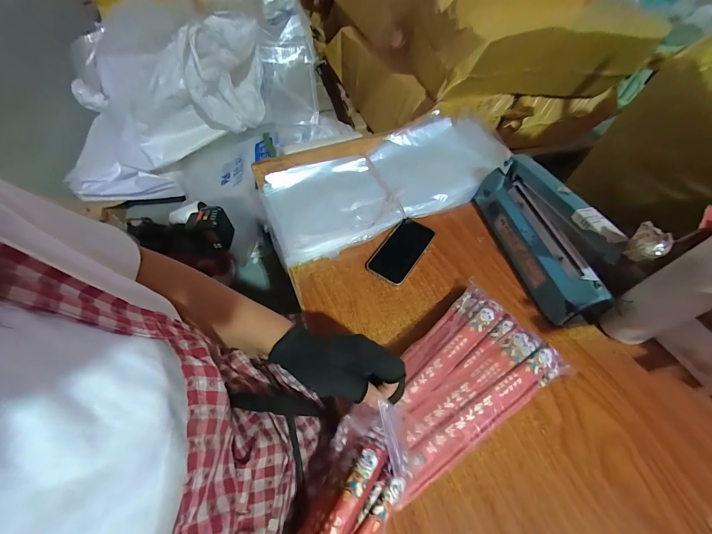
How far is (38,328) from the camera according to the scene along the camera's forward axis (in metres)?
0.163

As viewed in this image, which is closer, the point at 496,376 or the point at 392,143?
the point at 496,376

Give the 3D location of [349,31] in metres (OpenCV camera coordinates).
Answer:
(-0.028, -1.000, 1.274)

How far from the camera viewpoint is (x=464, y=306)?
1.558 feet

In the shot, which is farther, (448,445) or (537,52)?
(537,52)

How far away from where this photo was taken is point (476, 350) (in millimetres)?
412

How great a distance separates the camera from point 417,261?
1.800 ft

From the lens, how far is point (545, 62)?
96.7 cm

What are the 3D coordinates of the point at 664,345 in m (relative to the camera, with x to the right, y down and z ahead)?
(0.462, 0.118, 0.449)

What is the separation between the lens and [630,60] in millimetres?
989

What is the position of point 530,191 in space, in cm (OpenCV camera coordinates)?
(31.3, -13.6, 53.6)

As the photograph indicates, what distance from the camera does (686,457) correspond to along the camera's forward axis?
392mm

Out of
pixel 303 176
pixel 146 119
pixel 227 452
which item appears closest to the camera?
pixel 227 452

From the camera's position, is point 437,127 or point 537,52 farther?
point 537,52

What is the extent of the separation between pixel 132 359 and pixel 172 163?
101.5 cm

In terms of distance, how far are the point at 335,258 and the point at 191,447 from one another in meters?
0.404

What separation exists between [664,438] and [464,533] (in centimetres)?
30.4

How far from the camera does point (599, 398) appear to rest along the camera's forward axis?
1.414 feet

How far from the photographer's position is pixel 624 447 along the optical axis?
39.8 centimetres

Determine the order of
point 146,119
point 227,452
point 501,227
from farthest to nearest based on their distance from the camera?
point 146,119, point 501,227, point 227,452

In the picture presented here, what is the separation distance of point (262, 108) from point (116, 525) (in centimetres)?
120.4

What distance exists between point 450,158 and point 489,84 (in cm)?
54.8

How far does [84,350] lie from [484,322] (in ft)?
1.427
